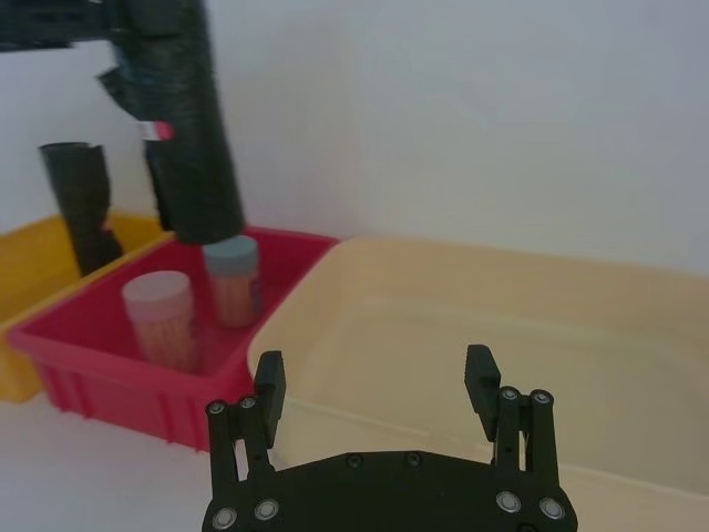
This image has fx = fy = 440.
Give me the depth of point column 596, row 416. (Unit: centimeters)
about 33.6 centimetres

Please tell me the depth of point column 341, row 266 as seen from the camera. (Unit: centimeters)
about 43.7 centimetres

depth from camera for point column 306, row 173
(Unit: centimeters)
about 45.8 centimetres

Between point column 504, row 223 and point column 679, row 58, which is further from where the shot was taken?
point column 504, row 223

i need the depth for point column 332, row 174
(Unit: centimeters)
about 45.0 centimetres

